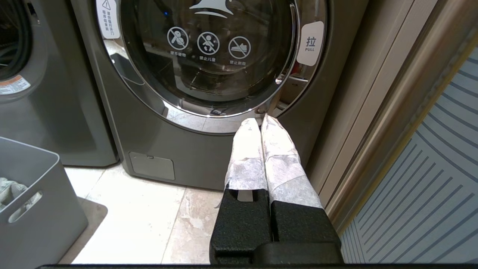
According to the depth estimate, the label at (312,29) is 54.6 cm from the camera.
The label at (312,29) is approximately 5.1 cm in width.
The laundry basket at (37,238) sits 58.3 cm from the camera.
